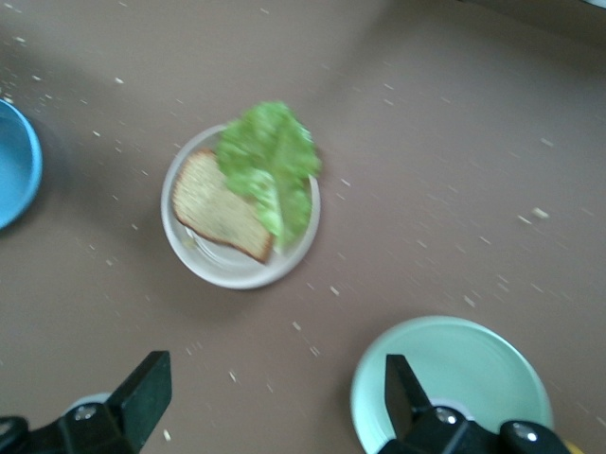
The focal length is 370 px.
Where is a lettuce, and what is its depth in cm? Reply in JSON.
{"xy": [268, 160], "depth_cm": 42.0}
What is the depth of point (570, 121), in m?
0.396
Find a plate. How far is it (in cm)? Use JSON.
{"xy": [470, 371], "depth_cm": 40.2}
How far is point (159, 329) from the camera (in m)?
0.486
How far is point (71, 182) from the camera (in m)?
0.520
